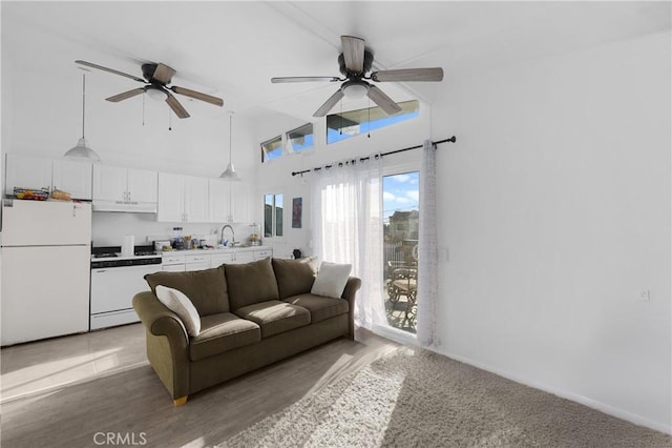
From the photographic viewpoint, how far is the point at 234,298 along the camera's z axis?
3350mm

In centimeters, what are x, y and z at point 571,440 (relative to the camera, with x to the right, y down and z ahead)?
(159, 145, 198)

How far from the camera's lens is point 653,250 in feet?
6.98

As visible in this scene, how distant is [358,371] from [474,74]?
323 centimetres

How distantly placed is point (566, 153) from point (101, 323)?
18.8ft

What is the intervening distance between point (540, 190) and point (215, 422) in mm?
3257

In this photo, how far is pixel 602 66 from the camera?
2346mm

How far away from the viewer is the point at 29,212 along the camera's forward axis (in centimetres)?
354

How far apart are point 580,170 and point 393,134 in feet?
6.64

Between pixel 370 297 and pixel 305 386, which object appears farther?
pixel 370 297

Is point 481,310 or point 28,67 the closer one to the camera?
point 481,310

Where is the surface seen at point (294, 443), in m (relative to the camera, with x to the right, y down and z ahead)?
(-0.27, 1.44, 1.93)

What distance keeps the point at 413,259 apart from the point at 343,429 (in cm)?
212

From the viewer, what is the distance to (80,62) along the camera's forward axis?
2.46 meters

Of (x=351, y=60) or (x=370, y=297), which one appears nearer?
(x=351, y=60)

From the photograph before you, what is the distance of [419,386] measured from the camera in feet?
8.52

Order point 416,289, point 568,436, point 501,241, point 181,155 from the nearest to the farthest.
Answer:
point 568,436 → point 501,241 → point 416,289 → point 181,155

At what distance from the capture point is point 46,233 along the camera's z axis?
3.64 metres

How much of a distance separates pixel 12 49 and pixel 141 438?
181 inches

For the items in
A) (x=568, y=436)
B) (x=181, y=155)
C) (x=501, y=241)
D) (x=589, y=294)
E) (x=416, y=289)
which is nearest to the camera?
(x=568, y=436)

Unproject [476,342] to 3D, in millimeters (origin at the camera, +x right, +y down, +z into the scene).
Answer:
(1457, 1228, 3057)

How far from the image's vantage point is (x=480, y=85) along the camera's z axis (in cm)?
303

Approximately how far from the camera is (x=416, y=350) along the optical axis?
333cm
